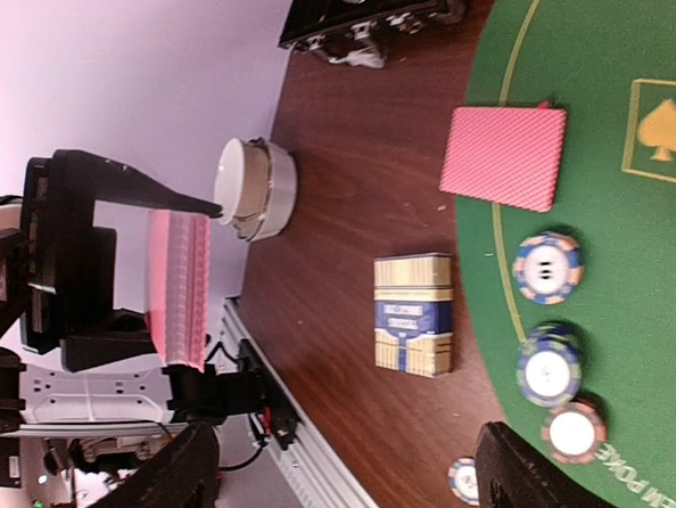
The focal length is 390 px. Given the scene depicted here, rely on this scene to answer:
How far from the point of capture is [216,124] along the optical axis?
1.879ft

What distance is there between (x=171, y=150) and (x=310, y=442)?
47.0 cm

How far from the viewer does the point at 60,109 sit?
1.451ft

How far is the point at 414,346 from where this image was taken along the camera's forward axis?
0.28 meters

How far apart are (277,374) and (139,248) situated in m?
0.31

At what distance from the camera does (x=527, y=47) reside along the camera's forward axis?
21.8cm

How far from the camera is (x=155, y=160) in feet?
1.80

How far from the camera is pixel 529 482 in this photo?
6.6 cm

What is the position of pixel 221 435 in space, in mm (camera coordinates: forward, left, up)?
(730, 246, -384)

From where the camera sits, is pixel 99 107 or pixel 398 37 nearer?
pixel 398 37

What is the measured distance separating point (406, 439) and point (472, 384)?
0.303ft

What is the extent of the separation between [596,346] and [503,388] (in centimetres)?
7.3

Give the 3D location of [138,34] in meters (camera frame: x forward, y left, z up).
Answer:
(0.457, 0.298, 0.323)

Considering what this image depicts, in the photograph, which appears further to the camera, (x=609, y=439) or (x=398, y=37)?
(x=398, y=37)

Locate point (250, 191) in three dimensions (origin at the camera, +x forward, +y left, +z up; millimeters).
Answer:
(454, 105, 74)

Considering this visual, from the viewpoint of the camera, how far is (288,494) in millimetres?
475

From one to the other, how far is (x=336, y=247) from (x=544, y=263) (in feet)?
0.79

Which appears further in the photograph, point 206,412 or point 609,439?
point 206,412

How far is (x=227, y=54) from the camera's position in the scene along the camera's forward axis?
21.02 inches

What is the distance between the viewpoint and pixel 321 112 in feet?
1.46

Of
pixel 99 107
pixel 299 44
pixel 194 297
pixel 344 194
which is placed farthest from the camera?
pixel 99 107

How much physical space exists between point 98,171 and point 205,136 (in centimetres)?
45.3

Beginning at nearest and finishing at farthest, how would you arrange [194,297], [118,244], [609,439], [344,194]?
[194,297] < [609,439] < [344,194] < [118,244]
